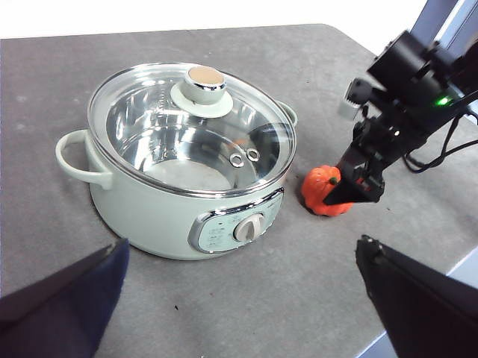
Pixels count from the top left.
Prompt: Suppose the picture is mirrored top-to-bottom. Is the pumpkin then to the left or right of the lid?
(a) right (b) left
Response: (a)

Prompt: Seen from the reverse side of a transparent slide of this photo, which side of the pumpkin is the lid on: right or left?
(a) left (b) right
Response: (b)

